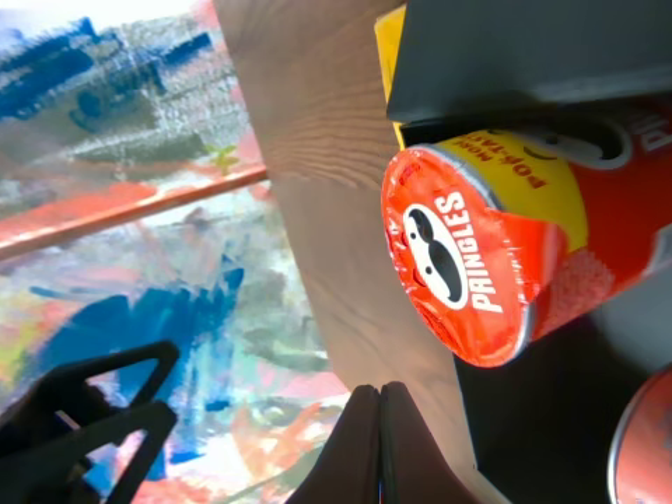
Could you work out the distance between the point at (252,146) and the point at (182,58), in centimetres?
23.5cm

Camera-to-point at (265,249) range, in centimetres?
116.9cm

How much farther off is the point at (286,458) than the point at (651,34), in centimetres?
125.8cm

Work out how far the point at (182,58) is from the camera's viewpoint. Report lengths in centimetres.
101.2cm

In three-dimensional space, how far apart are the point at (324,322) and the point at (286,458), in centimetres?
66.3cm

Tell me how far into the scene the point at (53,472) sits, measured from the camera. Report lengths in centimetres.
21.3cm

